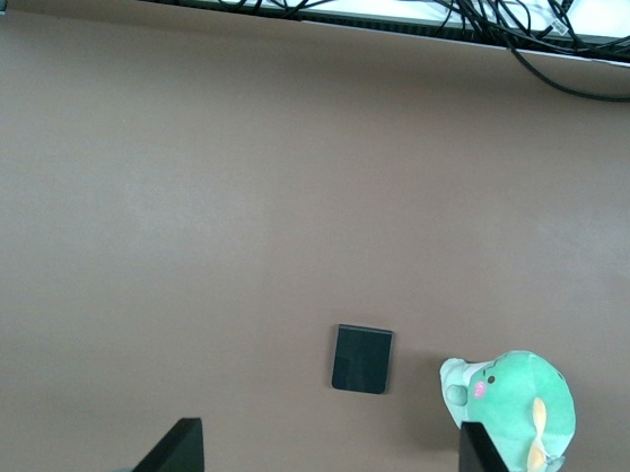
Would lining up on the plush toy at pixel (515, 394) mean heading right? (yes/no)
Yes.

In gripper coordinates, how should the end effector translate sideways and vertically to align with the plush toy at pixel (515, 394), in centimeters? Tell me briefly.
Go 15.7 cm to the right and 8.5 cm down.

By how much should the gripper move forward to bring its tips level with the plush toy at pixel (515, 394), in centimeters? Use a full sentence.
Moving straight along its axis, the tool tip reaches the level of the plush toy at pixel (515, 394) after 24.0 cm.

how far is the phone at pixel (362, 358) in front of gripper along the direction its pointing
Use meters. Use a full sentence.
Along the tool axis, the phone at pixel (362, 358) sits beyond the tool tip by 0.407 m.

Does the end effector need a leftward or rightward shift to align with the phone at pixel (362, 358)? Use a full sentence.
To center on the phone at pixel (362, 358), the arm must translate right.

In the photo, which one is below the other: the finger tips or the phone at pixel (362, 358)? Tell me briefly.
The finger tips appear below the phone at pixel (362, 358) in the photo.

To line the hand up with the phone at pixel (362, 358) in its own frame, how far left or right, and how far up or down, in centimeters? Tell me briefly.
Move 1.3 cm to the right and 10.1 cm down.

